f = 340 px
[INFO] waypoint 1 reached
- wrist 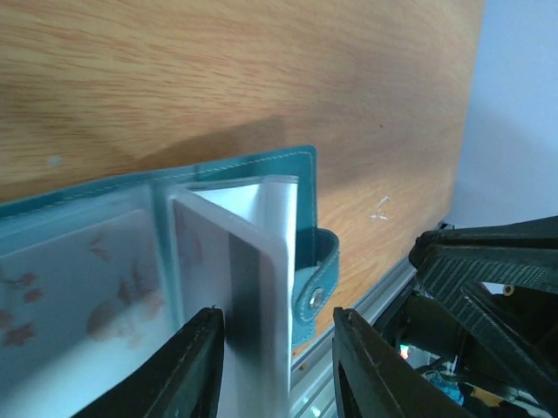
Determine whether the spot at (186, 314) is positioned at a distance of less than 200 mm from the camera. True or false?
true
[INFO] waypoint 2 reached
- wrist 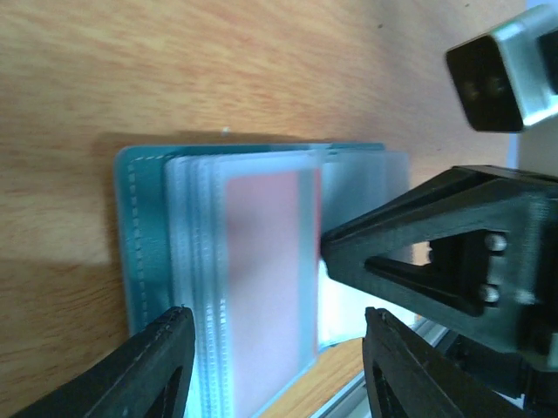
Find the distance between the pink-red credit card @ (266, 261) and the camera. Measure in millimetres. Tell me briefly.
119 mm from the camera.
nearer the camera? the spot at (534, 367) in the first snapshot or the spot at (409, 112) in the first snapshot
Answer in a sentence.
It's the spot at (534, 367) in the first snapshot.
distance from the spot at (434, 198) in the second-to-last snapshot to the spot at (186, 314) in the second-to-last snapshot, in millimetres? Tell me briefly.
Straight line: 456 mm.
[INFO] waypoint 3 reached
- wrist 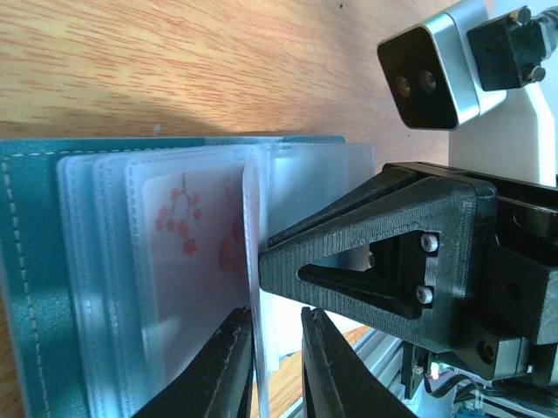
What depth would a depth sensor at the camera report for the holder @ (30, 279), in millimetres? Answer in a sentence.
The holder @ (30, 279) sits about 76 mm away.
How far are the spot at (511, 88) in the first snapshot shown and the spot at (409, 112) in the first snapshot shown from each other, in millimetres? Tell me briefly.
approx 363 mm
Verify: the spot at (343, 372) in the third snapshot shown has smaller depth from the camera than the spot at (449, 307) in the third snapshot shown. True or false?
true
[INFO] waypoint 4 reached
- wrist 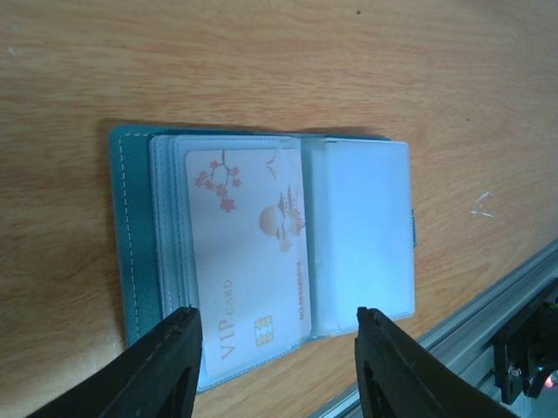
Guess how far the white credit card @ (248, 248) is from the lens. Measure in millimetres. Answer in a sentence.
That's 137 mm.
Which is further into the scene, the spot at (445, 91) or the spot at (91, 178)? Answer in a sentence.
The spot at (445, 91) is the more distant one.
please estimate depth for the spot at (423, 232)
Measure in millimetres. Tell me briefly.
Somewhere near 238 mm.
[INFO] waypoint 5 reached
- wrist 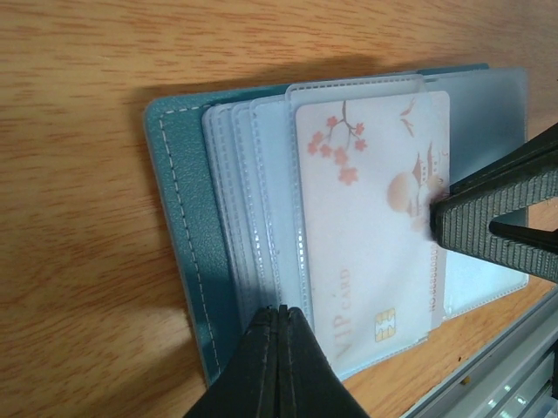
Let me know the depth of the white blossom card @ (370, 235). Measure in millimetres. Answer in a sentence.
It's roughly 104 mm from the lens.
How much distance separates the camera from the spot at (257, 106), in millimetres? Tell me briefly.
Looks like 82 mm.
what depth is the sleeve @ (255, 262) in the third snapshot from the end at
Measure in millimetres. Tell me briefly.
119 mm from the camera.
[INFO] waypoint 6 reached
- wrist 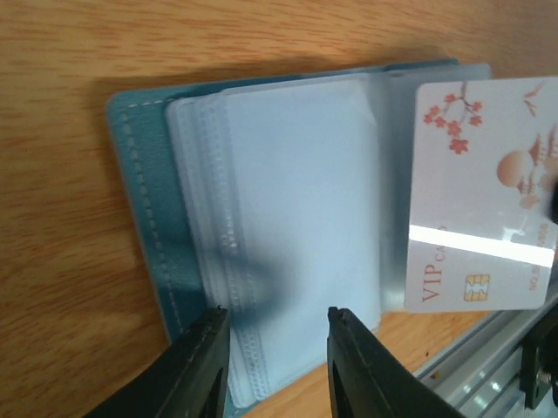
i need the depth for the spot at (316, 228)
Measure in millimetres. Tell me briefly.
Roughly 107 mm.
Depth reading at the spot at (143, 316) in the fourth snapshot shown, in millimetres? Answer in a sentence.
It's roughly 118 mm from the lens.
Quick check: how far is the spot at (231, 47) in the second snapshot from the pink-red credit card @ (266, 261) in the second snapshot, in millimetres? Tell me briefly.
73 mm
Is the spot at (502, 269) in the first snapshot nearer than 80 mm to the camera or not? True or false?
false
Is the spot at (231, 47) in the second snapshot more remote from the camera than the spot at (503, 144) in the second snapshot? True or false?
false
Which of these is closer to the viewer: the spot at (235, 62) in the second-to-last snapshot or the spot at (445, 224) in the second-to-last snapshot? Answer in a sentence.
The spot at (235, 62) in the second-to-last snapshot is in front.
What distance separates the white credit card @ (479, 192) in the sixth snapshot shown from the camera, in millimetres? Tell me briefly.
117 mm or so.
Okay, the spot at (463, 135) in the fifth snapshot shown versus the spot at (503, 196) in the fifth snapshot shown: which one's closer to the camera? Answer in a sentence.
That's the spot at (503, 196) in the fifth snapshot shown.
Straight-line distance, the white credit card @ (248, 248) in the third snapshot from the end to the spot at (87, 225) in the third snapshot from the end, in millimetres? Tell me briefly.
Around 58 mm.
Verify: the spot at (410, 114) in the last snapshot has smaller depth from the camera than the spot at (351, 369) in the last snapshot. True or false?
false
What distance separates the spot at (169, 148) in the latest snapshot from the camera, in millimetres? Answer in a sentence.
Its depth is about 81 mm.
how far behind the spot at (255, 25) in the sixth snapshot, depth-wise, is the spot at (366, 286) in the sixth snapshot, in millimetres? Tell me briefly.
by 28 mm
